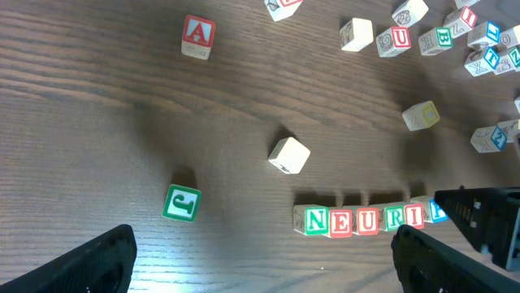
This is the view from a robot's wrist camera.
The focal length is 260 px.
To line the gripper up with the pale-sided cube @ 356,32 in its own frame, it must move 5.5 cm up.
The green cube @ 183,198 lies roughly 17.0 cm from the fingertips.
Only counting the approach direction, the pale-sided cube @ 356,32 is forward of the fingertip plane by 29.3 cm.
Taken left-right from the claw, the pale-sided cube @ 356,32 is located 12.0 cm to the right.
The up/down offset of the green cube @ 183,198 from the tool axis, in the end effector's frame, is 8.1 cm down.
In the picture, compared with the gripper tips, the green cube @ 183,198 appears higher.
